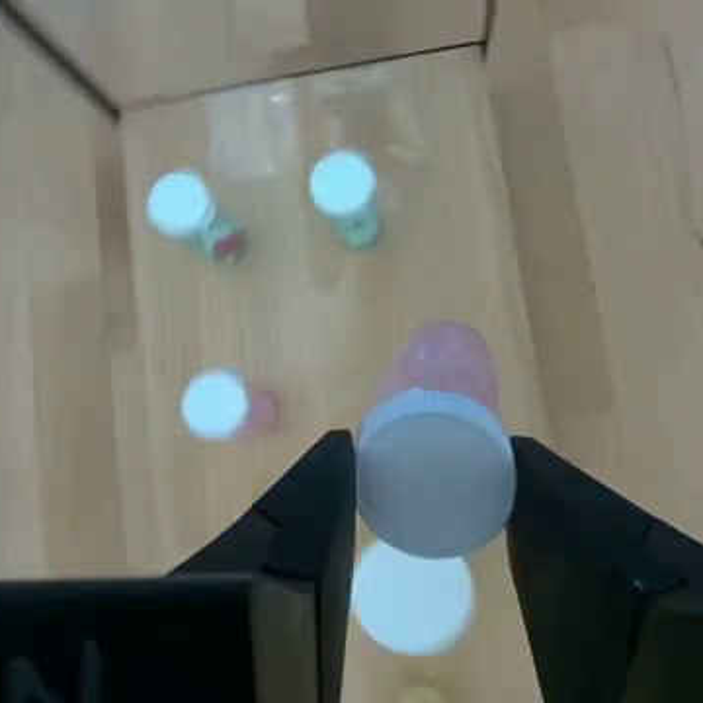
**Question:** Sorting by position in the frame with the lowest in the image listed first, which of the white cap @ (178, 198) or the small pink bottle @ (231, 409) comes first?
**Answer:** the small pink bottle

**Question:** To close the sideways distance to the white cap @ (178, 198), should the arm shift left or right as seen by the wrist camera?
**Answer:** left

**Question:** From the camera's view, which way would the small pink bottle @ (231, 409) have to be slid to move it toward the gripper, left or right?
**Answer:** right

